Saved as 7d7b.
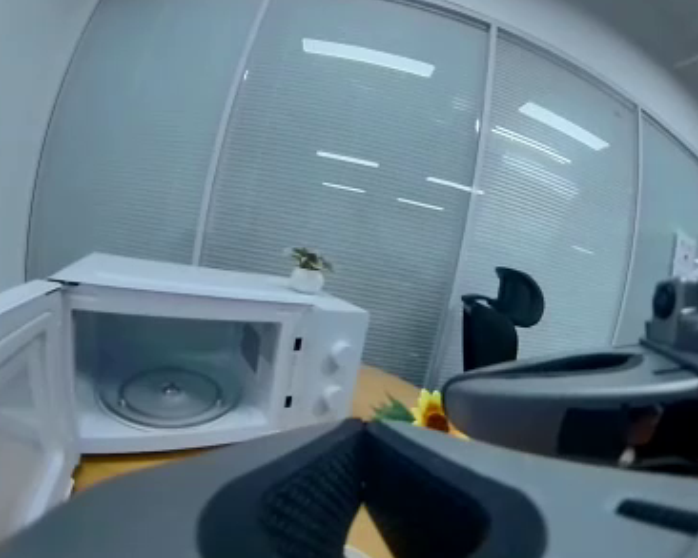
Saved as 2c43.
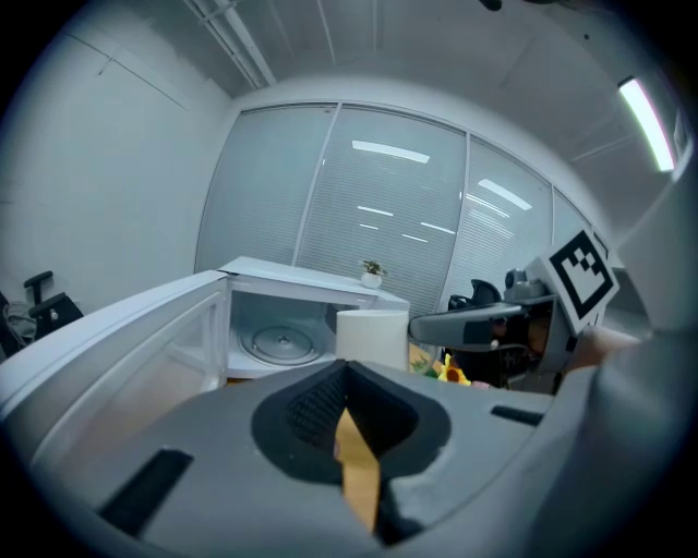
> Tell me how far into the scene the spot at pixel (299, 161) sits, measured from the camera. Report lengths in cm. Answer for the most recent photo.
Approximately 109.4 centimetres
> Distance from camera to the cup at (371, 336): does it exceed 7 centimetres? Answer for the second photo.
Yes
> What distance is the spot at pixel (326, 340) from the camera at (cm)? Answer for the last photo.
Approximately 51.2 centimetres
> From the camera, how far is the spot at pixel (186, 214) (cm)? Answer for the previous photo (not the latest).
Approximately 110.8 centimetres
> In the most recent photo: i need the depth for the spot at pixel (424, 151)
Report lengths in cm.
Approximately 101.1 centimetres
